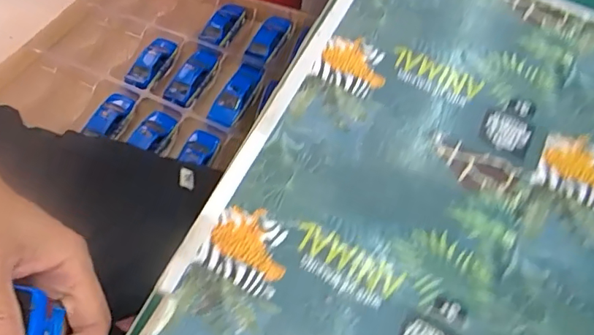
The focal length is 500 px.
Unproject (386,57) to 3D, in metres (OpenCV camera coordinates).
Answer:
(0.057, -0.073, 0.337)

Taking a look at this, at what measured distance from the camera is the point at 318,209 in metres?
0.29

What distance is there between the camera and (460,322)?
27.6cm

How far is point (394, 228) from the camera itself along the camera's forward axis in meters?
0.29

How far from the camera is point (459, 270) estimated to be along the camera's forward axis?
0.29m

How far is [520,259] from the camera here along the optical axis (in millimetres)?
294

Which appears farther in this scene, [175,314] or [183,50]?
[183,50]

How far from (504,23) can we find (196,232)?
25.4 centimetres

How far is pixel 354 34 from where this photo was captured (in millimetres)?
341

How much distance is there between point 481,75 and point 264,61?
566mm

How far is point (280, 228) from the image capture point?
0.924 ft

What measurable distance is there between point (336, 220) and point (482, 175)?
0.302 ft

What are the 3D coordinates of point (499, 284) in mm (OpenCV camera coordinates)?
(102, 59, 287)

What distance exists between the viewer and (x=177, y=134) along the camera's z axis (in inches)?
30.90

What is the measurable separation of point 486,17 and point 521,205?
0.14 metres

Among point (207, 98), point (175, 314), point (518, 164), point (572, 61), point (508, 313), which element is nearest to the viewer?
point (175, 314)

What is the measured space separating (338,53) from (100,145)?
0.28 meters

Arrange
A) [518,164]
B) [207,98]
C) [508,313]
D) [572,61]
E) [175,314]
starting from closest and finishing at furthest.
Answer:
[175,314]
[508,313]
[518,164]
[572,61]
[207,98]

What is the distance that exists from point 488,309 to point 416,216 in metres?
0.06

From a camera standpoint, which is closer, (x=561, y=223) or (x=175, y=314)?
(x=175, y=314)

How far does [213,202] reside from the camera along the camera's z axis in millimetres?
283

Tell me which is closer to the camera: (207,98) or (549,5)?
(549,5)

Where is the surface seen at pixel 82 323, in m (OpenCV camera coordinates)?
(-0.119, 0.086, 0.270)
